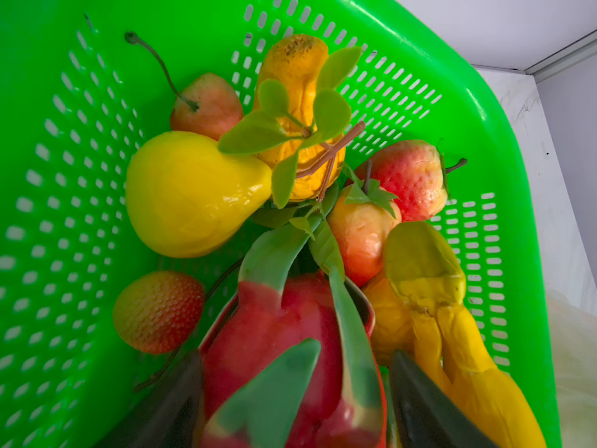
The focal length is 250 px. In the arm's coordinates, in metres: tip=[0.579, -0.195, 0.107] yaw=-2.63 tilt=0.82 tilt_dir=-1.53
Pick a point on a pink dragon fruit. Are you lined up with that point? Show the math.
Pink dragon fruit: pixel (276, 321)
Spot straight below the gripper: (296, 366)
Gap right in the picture ≈ -0.008 m
Gap up in the picture ≈ 0.015 m
Picture right, in the arm's axes = (cos(yaw), sin(yaw)) = (cos(-2.63), sin(-2.63)) = (-0.872, -0.490)
Picture up, in the arm's axes = (-sin(yaw), cos(yaw)) = (0.490, -0.872)
Move = gap right × picture right + gap up × picture up = -0.008 × (-0.872, -0.490) + 0.015 × (0.490, -0.872) = (0.014, -0.009) m
New position = tip + move = (0.579, -0.195) + (0.014, -0.009) = (0.593, -0.204) m
Length of the move = √(0.014² + (-0.009)²) = 0.017 m
Lined up (within 0.02 m)? 0.017 < 0.02, so yes
